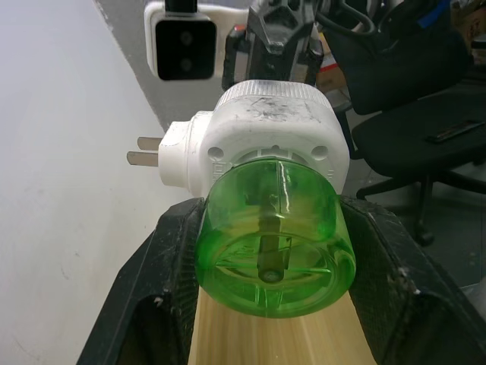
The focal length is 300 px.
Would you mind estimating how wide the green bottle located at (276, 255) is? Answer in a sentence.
The true width of the green bottle located at (276, 255) is 3.9 cm.
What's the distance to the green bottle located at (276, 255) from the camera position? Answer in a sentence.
The green bottle located at (276, 255) lies at roughly 7.6 cm from the camera.
